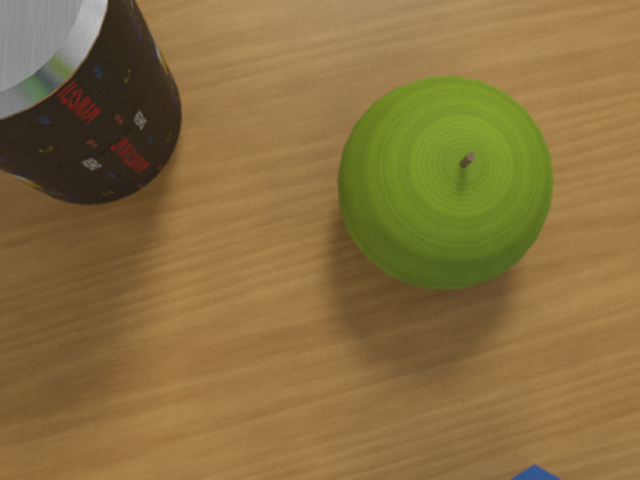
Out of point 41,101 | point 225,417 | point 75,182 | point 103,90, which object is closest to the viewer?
point 41,101

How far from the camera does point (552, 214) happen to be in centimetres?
29.6

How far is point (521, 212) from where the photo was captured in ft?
0.78

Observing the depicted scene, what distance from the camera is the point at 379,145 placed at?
9.41 inches

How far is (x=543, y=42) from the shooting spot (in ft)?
0.99

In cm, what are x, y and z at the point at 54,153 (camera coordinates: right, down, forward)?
(-7.0, -2.3, 21.0)

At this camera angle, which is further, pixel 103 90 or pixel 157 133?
pixel 157 133

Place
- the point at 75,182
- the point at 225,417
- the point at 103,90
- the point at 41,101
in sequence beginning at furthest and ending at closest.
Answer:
the point at 225,417 → the point at 75,182 → the point at 103,90 → the point at 41,101

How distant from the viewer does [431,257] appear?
23.9 cm

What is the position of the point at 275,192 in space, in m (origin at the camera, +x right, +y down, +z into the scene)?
(-0.016, -0.018, 0.294)

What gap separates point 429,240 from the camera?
23.5cm

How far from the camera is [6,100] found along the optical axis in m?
0.17

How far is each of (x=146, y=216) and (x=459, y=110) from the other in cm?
12.3

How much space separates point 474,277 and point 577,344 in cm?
6.9

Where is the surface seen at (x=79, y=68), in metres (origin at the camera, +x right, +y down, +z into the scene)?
(-0.054, -0.038, 0.177)

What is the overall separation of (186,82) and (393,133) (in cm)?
9.8

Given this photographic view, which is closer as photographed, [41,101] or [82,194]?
[41,101]

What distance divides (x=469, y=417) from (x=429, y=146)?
0.11m

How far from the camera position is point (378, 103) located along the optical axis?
252 mm

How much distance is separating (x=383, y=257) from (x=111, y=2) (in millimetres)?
113

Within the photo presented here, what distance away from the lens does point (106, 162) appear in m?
0.24

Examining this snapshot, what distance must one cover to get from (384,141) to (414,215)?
0.96 inches
